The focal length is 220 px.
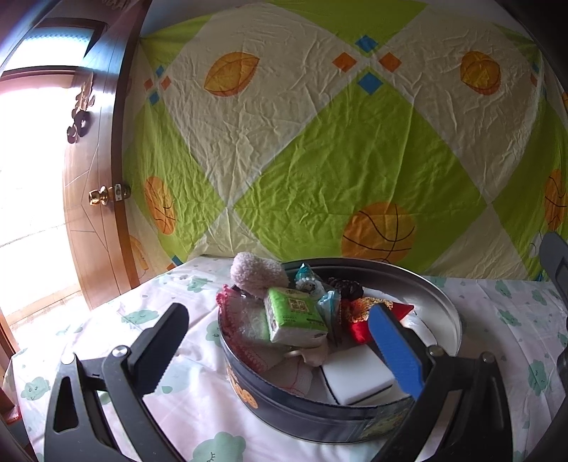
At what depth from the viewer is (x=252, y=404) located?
14.1 cm

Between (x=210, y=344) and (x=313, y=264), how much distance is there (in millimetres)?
201

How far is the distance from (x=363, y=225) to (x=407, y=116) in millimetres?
227

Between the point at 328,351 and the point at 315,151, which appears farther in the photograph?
the point at 315,151

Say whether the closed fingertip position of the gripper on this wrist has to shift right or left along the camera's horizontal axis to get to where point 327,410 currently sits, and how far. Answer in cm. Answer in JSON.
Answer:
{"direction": "right", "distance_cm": 3.0}

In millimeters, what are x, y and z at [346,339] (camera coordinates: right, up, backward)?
(73, -102, -207)

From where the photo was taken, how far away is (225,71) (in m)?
0.37

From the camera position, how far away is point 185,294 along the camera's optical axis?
0.38 metres

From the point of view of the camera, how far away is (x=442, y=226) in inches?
13.02

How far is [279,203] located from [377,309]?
0.35m

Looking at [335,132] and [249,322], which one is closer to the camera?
[249,322]

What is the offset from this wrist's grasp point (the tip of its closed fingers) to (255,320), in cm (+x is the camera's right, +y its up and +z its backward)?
(-2.3, -4.3, -7.8)

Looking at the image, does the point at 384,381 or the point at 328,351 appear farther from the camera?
the point at 328,351

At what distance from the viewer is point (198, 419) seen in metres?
0.14

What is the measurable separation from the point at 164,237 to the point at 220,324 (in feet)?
1.70

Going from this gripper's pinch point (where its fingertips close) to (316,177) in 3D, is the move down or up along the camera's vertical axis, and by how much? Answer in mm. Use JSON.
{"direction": "up", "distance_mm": 155}

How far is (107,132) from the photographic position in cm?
48.4

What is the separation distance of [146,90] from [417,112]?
28.67 inches

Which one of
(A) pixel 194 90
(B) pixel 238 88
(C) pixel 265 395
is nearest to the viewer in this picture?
(C) pixel 265 395

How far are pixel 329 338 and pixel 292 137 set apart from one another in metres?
0.34

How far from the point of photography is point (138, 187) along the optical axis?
57.8 centimetres

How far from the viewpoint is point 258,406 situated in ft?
0.44

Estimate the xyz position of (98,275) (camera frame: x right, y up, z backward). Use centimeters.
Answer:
(-80.1, -14.5, -72.1)

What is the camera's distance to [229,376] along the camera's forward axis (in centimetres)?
18.2

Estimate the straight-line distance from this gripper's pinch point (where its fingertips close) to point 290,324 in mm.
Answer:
61

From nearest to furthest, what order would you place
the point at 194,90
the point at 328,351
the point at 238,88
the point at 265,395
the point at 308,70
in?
the point at 265,395, the point at 328,351, the point at 308,70, the point at 238,88, the point at 194,90

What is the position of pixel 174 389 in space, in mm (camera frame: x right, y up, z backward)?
(-106, -150, -167)
